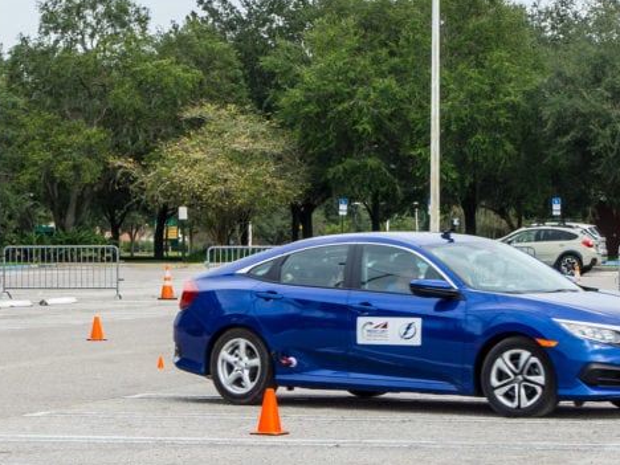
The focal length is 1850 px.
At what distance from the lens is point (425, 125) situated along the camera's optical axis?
7724 centimetres

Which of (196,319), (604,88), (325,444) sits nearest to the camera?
(325,444)

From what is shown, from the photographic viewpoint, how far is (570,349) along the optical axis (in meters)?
15.0

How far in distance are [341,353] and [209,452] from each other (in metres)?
2.87

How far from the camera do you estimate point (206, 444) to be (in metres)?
13.9

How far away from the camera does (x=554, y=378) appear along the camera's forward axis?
15.1 metres

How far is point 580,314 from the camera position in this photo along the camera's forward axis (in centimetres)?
1506

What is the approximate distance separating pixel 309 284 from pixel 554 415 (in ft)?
8.07

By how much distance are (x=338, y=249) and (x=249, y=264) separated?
0.87m

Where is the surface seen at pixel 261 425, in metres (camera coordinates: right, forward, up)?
(-0.37, 14.38, -1.50)

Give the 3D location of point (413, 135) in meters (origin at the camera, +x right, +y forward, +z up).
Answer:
(4.39, 78.07, 4.09)

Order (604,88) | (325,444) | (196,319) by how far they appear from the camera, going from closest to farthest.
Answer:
(325,444), (196,319), (604,88)

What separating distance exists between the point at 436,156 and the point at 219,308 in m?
33.2

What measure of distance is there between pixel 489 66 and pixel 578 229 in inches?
831

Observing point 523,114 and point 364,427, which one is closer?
point 364,427

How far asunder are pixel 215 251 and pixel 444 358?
31309 mm

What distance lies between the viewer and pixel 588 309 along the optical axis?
1513 cm

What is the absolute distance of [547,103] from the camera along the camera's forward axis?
2979 inches

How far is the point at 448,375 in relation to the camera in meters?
15.6

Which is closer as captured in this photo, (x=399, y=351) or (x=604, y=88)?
(x=399, y=351)

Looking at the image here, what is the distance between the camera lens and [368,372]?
15.9 m

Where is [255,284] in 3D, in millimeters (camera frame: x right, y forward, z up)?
(-489, 16579, -462)

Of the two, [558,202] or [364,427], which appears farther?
[558,202]
